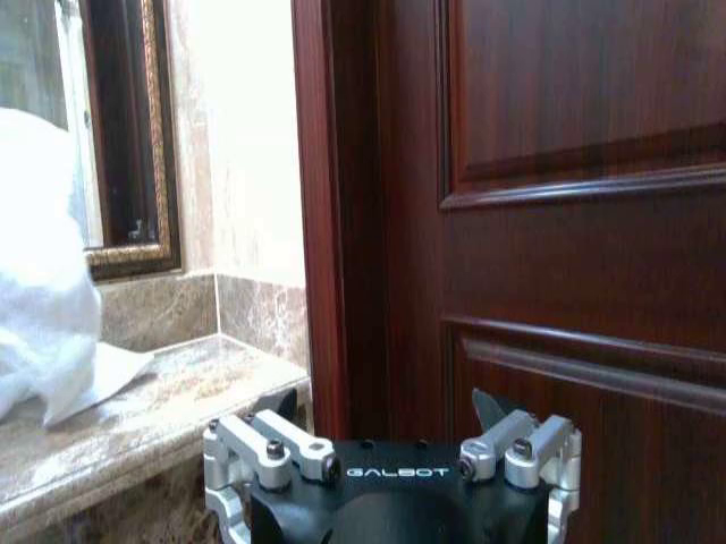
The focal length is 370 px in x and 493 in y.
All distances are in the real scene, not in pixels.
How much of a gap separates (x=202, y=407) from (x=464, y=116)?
0.49m

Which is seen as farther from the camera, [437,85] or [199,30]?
[199,30]

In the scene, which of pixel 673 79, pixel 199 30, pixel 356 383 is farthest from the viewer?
pixel 199 30

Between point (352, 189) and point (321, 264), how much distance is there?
10.1 centimetres

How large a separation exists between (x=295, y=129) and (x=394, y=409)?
0.40 metres

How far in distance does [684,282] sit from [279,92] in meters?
0.60

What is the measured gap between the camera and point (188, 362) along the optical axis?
71.1 cm

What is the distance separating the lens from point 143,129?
2.488 ft

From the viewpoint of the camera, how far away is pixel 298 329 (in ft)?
2.09

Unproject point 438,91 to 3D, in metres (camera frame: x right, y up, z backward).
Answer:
(0.097, 0.202, -0.536)

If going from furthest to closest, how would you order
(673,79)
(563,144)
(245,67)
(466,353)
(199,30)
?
(199,30), (245,67), (466,353), (563,144), (673,79)

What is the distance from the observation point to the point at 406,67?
0.57 m

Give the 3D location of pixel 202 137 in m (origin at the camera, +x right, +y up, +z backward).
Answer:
(-0.391, 0.244, -0.858)

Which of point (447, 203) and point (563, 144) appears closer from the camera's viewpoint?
point (563, 144)

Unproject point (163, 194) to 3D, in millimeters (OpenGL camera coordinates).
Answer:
(-438, 132, -781)

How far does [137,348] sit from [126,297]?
0.08 metres

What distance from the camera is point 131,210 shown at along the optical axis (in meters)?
0.76

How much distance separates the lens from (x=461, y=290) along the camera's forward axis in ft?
1.75

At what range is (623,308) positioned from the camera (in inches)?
15.56

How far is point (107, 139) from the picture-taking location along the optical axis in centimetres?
72.7

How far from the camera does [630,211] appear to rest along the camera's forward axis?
385 mm

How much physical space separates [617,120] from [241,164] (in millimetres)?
649

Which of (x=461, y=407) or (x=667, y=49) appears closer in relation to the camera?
(x=667, y=49)
